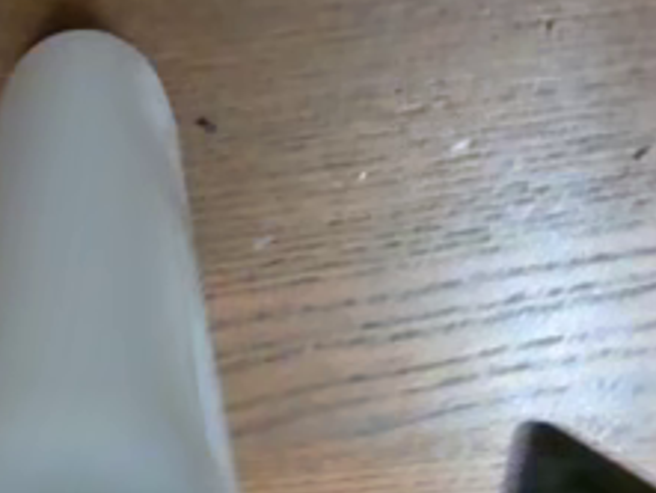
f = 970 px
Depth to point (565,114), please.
17.0 cm.
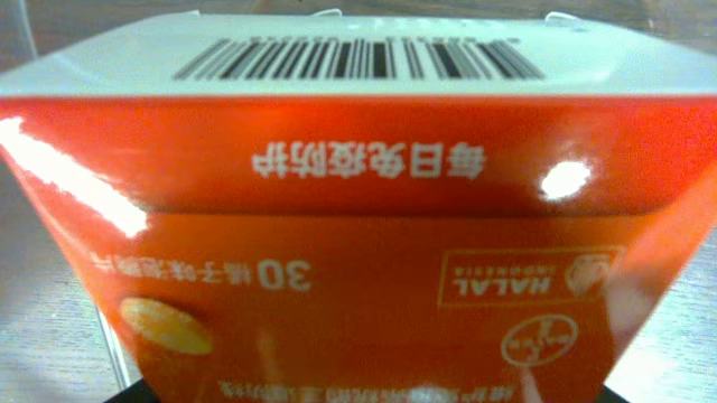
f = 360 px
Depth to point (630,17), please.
9.5 cm.
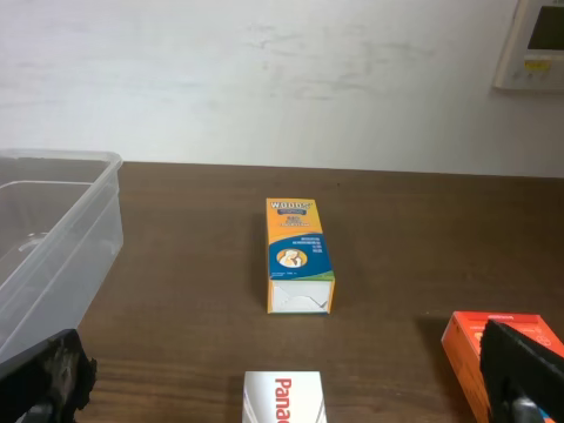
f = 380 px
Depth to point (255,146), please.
61.5 cm.
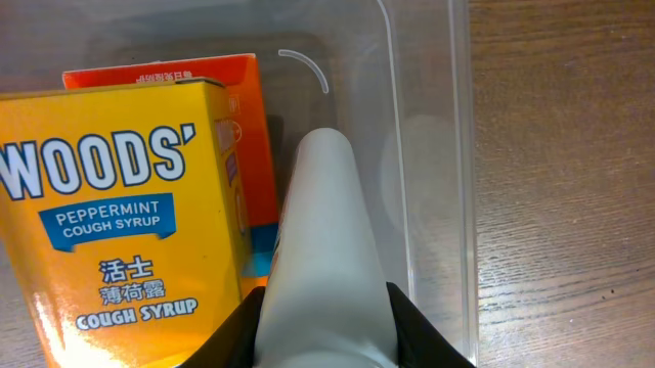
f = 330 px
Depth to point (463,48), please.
18.4 cm.
